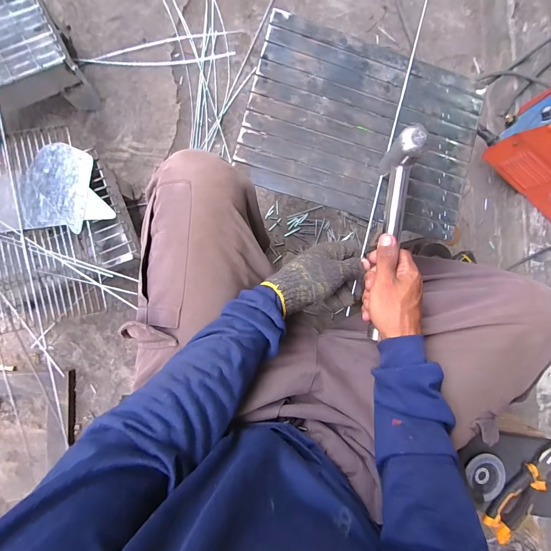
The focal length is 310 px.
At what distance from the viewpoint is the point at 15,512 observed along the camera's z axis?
0.211m

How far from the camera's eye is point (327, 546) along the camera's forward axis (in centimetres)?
26.5

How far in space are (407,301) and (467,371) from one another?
0.122m

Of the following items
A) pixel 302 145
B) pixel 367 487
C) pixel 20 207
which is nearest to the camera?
pixel 367 487

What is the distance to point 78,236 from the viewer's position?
63.0 centimetres

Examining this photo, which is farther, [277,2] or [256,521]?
[277,2]

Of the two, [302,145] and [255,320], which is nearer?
[255,320]

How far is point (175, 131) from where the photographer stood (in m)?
0.816

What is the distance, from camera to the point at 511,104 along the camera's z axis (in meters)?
0.763

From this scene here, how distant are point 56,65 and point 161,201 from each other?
1.888 ft

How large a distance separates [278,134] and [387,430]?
40.7cm

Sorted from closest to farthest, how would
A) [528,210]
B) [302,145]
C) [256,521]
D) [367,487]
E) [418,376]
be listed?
[256,521] < [418,376] < [367,487] < [302,145] < [528,210]

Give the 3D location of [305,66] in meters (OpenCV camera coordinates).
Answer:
(0.045, -0.302, 0.438)

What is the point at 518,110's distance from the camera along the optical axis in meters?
0.748

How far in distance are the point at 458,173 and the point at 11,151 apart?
0.813 m

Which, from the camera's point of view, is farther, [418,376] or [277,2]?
[277,2]

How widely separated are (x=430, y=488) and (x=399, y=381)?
103 mm

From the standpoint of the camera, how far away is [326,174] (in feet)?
1.454

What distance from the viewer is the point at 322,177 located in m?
0.443

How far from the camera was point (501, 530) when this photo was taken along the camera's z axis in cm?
52.3

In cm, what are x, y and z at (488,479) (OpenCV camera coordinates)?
(38.3, 36.6, 54.6)

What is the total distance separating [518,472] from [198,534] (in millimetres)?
616

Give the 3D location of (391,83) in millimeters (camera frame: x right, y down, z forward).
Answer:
(175, -288, 448)
